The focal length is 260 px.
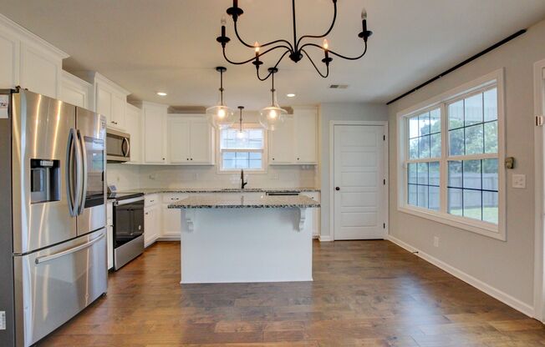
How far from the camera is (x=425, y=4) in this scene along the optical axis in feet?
6.28

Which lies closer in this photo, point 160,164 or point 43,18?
point 43,18

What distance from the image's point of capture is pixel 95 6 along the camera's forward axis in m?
1.92

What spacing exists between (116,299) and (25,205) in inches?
48.0

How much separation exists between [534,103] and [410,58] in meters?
1.14

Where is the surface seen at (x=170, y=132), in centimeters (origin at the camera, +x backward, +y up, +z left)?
(-477, 75, 185)

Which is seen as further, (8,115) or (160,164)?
(160,164)

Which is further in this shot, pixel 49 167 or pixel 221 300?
pixel 221 300

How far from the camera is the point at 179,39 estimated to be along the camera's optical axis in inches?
94.0

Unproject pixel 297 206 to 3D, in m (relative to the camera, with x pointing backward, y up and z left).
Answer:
(-2.56, -0.32, -0.25)

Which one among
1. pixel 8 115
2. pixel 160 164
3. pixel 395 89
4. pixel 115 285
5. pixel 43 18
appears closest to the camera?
pixel 8 115

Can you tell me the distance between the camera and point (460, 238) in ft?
9.73

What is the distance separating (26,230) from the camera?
179 centimetres

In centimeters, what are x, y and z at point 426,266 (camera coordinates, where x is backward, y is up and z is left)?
(-330, -117, -193)

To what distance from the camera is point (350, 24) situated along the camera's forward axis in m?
2.17

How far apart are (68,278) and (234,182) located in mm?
3226

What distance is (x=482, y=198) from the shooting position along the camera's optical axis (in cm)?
276

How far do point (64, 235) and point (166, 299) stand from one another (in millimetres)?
1033

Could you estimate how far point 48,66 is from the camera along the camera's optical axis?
2490mm

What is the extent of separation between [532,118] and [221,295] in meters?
3.12

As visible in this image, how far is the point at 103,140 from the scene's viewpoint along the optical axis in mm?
2549

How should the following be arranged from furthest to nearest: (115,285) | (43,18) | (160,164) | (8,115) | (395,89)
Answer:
(160,164) > (395,89) > (115,285) > (43,18) > (8,115)

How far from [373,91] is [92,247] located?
3938 mm
